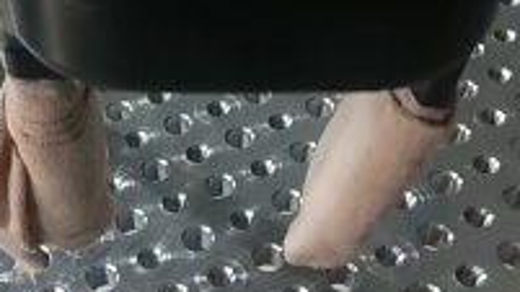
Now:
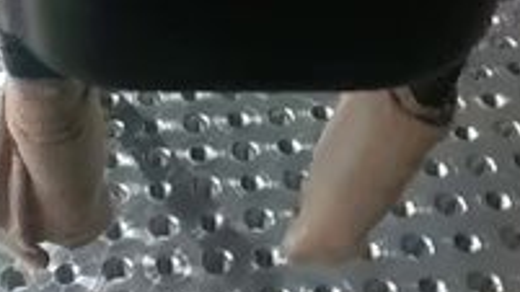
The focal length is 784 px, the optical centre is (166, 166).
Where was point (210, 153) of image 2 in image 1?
[207, 150]
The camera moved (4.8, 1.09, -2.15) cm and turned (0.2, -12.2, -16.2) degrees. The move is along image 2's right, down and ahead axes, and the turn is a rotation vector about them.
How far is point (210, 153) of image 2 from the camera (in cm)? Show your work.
Match in image 1: (207, 150)
Lens distortion: small
Without the rotation = (207, 150) rotated by (-0.2, 12.2, 16.2) degrees = (379, 189)
Shift in x = 379 − 210 = 169 px
Pixels from centre = 379 − 166 = 213 px
Depth = (focal length × move right − pixels from centre × move ahead) / shift = (784 × 4.8 − 213 × (-2.15)) / 169 = (3763.2 − (-457.95)) / 169 = 4221.15 / 169 = 25.0 cm
